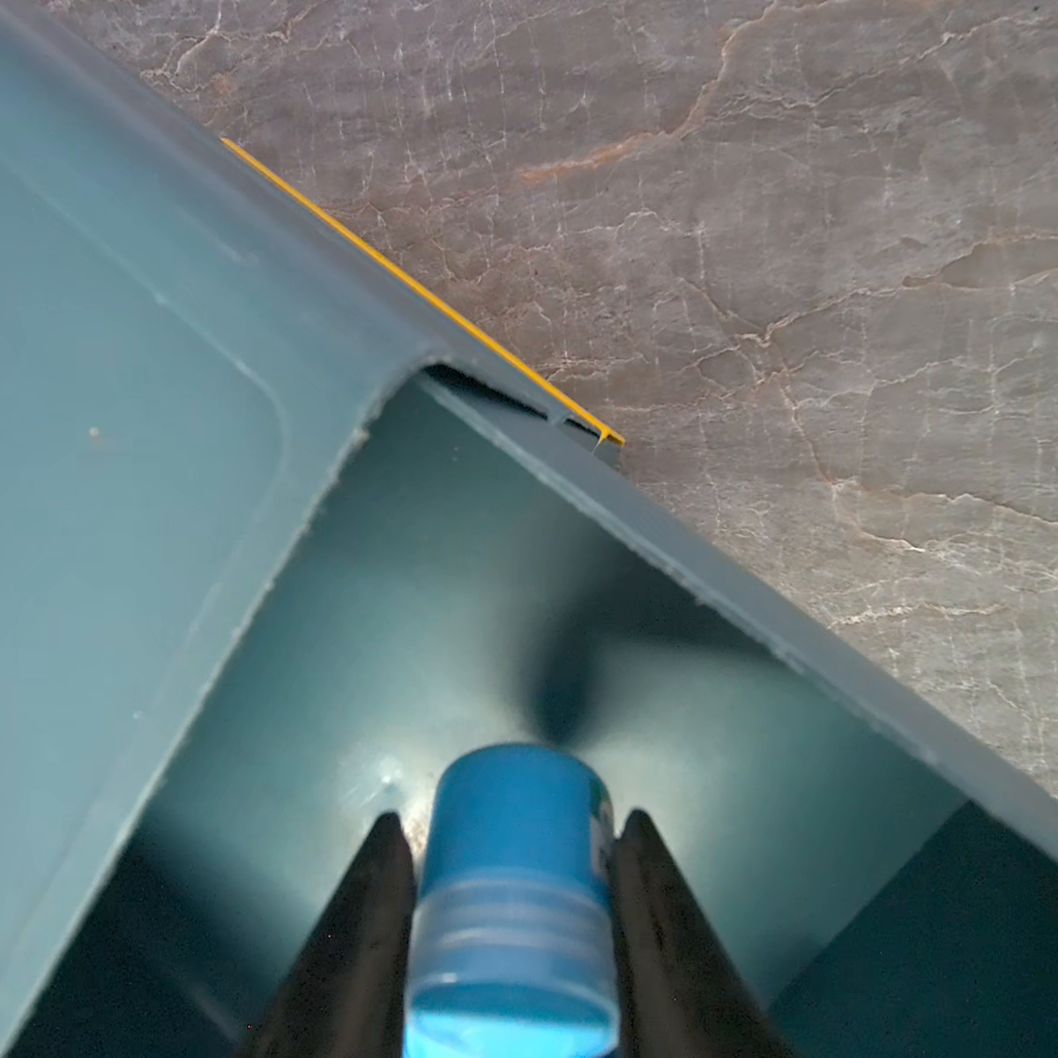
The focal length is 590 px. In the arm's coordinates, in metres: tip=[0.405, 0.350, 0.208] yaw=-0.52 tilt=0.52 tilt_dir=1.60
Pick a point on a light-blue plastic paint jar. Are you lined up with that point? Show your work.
Light-blue plastic paint jar: at (513, 953)
Where the gripper would land: (506, 853)
Error right in the image ≈ 0.008 m
Error up in the image ≈ 0.006 m (as if seen from straight overhead; perspective puts the point's pixel below the landing spot)
Image right, in the arm's axes = (cos(yaw), sin(yaw)) = (cos(-0.52), sin(-0.52)) = (0.868, -0.497)
Image up, in the arm's axes = (-sin(yaw), cos(yaw)) = (0.497, 0.868)
Move = error right × image right + error up × image up = 0.008 × (0.868, -0.497) + 0.006 × (0.497, 0.868) = (0.010, 0.001) m
Goal = tip + move = (0.405, 0.350) + (0.010, 0.001) = (0.415, 0.351) m
Distance to move = √(0.010² + 0.001²) = 0.010 m
Lined up (within 0.02 m)? 0.010 < 0.02, so yes
